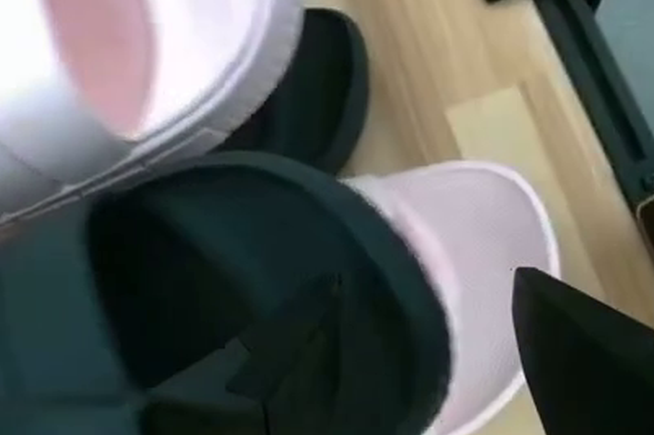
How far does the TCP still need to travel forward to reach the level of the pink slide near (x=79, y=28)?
The approach depth from the fingertips to the pink slide near (x=79, y=28) is about 43 millimetres.

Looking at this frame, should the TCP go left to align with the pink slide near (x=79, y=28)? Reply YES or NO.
YES

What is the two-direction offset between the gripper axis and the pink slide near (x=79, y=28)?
In the gripper frame, pointing the fingers straight at the pink slide near (x=79, y=28) calls for a shift of 88 millimetres left and 52 millimetres up.

